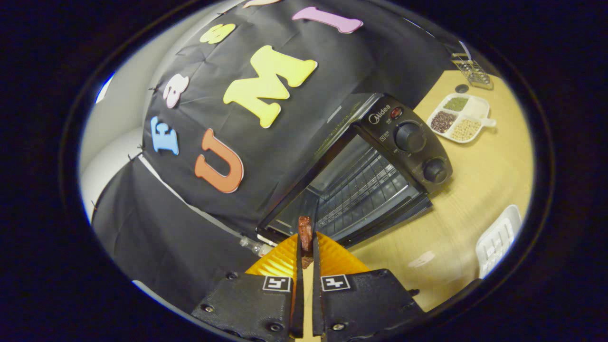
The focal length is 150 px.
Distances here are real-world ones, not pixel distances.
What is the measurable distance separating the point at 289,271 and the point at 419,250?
0.21 metres

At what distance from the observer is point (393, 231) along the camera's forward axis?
23.0cm

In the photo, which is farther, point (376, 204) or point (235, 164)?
point (235, 164)

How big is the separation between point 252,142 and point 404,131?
0.56 metres

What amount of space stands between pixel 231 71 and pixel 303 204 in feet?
2.26

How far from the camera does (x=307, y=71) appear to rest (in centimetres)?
43.1

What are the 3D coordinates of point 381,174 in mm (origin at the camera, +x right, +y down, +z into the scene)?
(152, 1, 292)

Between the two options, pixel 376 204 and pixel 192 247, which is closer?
pixel 376 204

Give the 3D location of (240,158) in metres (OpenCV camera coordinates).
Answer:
(-0.297, -0.073, 0.617)

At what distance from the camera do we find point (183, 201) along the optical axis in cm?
76.5

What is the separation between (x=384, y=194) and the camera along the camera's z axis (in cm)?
25.0

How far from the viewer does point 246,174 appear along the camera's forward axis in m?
0.64

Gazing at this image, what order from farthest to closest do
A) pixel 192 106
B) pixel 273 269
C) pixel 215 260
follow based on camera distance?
pixel 215 260 → pixel 192 106 → pixel 273 269

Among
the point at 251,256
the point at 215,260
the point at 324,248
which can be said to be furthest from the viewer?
the point at 251,256

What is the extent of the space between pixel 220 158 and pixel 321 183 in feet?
1.61

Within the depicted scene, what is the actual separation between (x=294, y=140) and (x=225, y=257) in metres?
0.82

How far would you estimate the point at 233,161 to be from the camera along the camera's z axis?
0.62 metres

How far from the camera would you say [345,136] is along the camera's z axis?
0.521 ft

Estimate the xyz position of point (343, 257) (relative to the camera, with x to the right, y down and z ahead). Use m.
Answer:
(0.025, 0.069, 0.091)

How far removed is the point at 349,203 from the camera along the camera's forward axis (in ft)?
1.09

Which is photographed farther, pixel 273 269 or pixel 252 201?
pixel 252 201

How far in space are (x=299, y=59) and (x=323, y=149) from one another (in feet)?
1.67

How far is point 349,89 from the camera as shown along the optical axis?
17.51 inches
